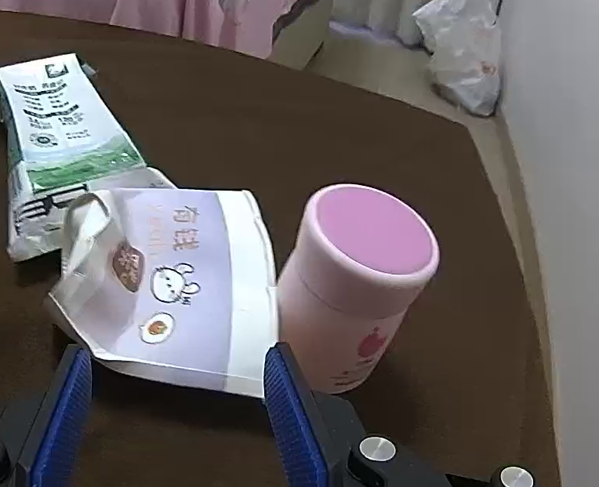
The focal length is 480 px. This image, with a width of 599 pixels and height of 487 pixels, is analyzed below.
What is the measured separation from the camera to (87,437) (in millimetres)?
141

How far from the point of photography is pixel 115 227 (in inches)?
6.45

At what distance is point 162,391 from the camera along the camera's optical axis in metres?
0.163

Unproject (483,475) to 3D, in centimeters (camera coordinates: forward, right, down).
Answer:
(17.5, 8.2, 9.3)

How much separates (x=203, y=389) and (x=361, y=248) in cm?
7.6

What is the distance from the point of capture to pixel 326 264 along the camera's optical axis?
0.495ft

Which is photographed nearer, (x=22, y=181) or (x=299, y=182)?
(x=22, y=181)

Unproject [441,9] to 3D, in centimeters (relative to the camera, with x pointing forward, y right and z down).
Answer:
(161.3, 57.7, -84.6)

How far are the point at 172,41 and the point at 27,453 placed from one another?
395 millimetres

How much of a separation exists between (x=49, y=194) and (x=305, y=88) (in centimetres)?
25.8

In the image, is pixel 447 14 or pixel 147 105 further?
pixel 447 14

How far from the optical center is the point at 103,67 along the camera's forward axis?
12.97 inches

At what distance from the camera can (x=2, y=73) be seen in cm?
23.4

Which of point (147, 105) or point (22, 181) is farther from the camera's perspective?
point (147, 105)

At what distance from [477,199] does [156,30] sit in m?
0.385

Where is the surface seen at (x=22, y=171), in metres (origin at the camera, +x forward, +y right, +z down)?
(0.185, -0.120, -0.032)

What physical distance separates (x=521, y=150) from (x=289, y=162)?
4.087ft

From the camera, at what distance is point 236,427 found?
16.3 centimetres

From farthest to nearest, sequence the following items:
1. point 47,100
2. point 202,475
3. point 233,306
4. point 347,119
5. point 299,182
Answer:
point 347,119 > point 299,182 > point 47,100 > point 233,306 > point 202,475

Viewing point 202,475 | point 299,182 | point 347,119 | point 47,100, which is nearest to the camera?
point 202,475

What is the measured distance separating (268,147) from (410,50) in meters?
2.017

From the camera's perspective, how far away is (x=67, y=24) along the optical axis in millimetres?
381

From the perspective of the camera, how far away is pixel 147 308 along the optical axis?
6.62 inches
